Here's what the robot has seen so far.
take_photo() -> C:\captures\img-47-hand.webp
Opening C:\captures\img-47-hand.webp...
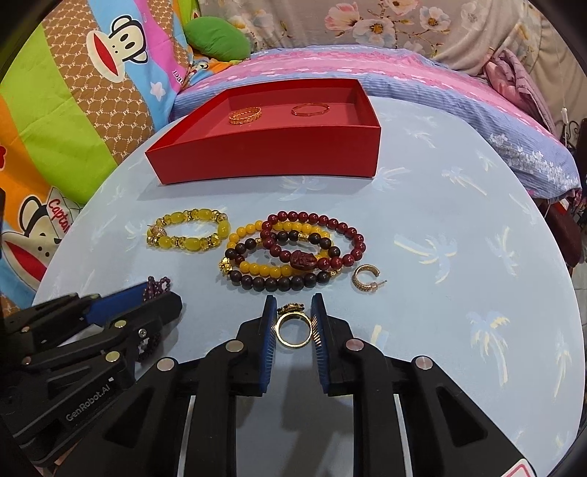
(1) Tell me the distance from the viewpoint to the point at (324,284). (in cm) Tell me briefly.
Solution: Roughly 13.8 cm from the viewpoint.
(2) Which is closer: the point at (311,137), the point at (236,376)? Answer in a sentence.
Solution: The nearer one is the point at (236,376).
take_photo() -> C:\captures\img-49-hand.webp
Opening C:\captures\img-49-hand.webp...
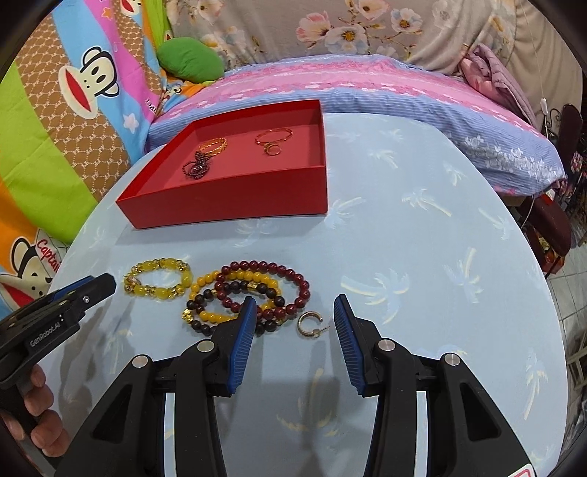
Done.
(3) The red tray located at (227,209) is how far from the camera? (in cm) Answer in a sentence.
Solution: I'd estimate 20.8 cm.
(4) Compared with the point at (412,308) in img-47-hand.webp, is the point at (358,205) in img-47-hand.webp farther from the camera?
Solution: yes
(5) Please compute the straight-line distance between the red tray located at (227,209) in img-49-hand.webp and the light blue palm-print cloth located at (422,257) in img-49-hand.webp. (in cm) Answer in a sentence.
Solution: It's about 17.8 cm.
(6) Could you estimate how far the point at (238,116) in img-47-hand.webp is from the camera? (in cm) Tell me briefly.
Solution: 33.9 cm from the camera.
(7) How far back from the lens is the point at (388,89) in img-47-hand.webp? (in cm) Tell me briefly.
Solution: About 36.4 cm from the camera.
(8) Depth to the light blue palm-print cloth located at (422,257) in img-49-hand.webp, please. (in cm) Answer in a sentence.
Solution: I'd say 16.4 cm.
